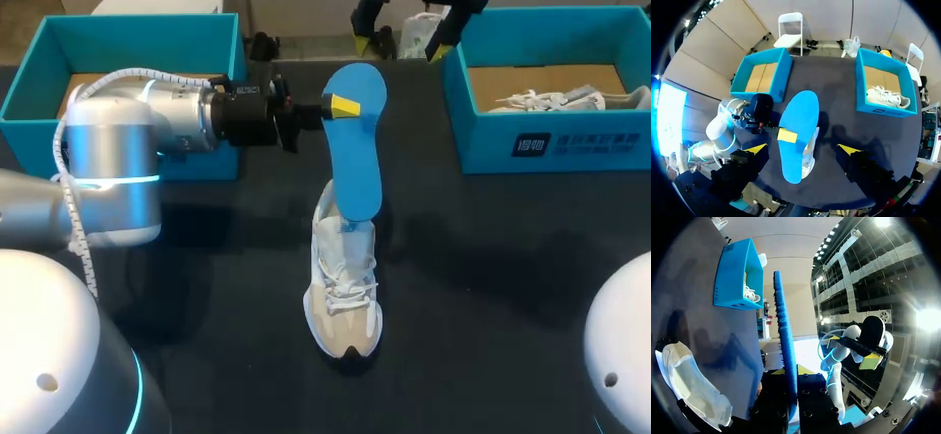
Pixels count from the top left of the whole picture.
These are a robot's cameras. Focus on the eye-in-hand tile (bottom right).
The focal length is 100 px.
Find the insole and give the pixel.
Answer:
[784,367]

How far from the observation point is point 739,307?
16.69 inches

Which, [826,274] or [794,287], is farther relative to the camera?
[826,274]

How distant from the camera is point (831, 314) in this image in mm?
5772

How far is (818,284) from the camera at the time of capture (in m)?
6.52

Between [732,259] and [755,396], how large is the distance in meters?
0.86

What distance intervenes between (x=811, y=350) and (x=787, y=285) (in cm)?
181.3

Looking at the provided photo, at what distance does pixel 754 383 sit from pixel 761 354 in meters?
1.07

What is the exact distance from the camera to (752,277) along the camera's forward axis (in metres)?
0.58

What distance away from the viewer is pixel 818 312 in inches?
273.07

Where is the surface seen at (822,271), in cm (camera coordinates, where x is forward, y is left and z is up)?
(578.6, -195.6, 397.5)

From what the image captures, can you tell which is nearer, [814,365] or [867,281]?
[814,365]

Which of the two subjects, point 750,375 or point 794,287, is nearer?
point 750,375

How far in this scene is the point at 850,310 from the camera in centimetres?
415.9

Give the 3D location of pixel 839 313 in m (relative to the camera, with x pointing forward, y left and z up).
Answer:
(5.037, -2.533, 0.842)

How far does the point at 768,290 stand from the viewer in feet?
7.87

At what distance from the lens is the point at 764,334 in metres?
1.72

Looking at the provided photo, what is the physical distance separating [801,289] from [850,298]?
296.0cm
